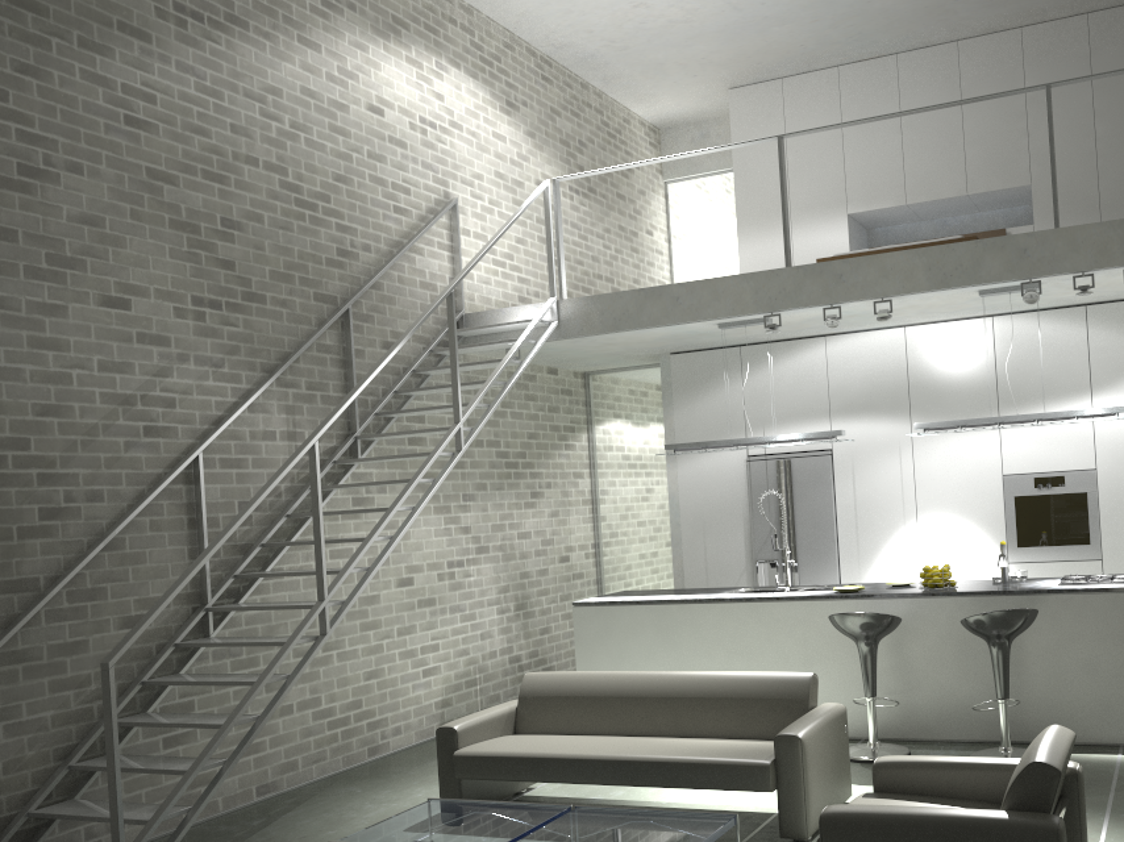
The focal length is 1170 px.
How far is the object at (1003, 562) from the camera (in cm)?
798.9
